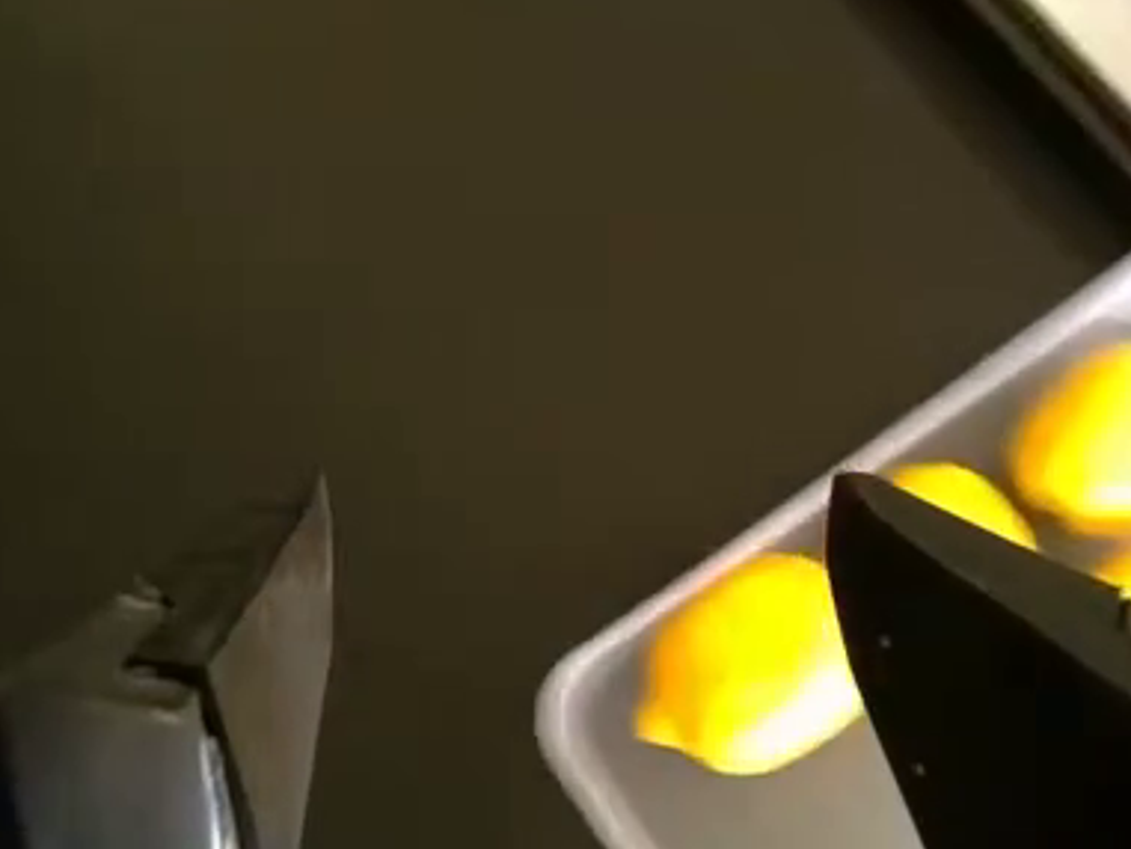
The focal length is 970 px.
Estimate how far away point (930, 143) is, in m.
0.349
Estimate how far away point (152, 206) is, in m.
0.350
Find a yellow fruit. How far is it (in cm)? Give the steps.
Location: (746, 699)
Opposite edges: (714, 587), (762, 771)
Apparent size = √((762 − 714)² + (771 − 587)²) = 190 px
Actual size ≈ 5.2 cm
Depth = focal length × actual size ÷ apparent size = 970 × 5.2 ÷ 190 = 26.5 cm
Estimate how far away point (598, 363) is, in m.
0.328
